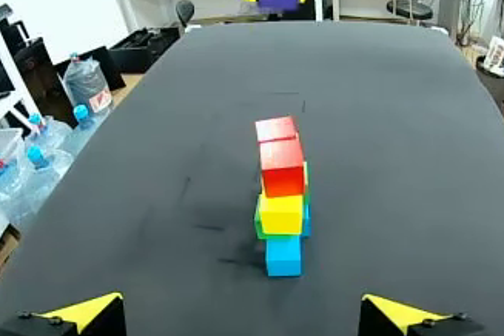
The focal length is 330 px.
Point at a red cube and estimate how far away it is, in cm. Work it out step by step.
Location: (281, 157)
Endpoints: (280, 141), (284, 196)
Apparent span = sqrt((284 - 280)**2 + (196 - 141)**2) = 55 px
Actual span ~ 4.1 cm
Depth = focal length * actual span / apparent span = 330 * 4.1 / 55 = 24.6 cm
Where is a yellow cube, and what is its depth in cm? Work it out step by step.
Location: (281, 213)
Endpoints: (259, 215), (302, 215)
Apparent span = 302 - 259 = 43 px
Actual span ~ 3.3 cm
Depth = focal length * actual span / apparent span = 330 * 3.3 / 43 = 25.3 cm
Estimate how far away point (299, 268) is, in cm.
28.1
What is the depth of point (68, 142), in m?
1.267
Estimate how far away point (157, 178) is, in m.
0.415
